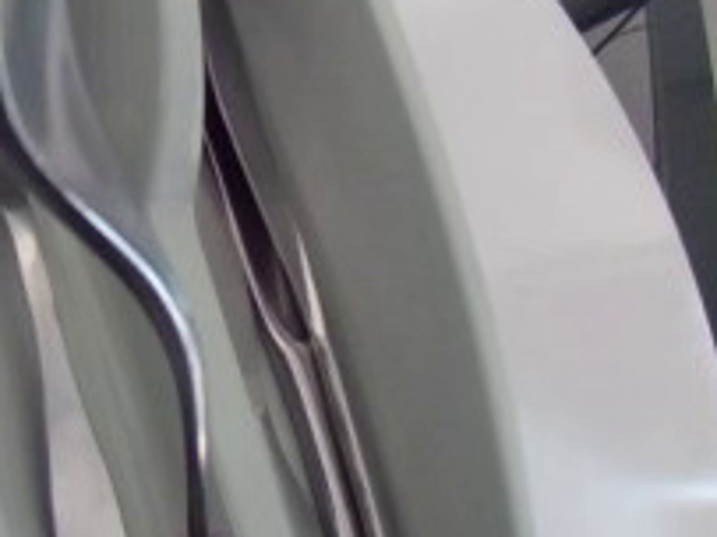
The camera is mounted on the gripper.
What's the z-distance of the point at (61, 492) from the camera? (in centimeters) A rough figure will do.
Looks like 16 cm.
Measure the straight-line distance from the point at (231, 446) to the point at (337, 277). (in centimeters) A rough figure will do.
It comes to 6 cm.
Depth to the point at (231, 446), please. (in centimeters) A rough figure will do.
It's roughly 18 cm from the lens.
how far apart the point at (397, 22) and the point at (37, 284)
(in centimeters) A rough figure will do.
Approximately 12 cm.
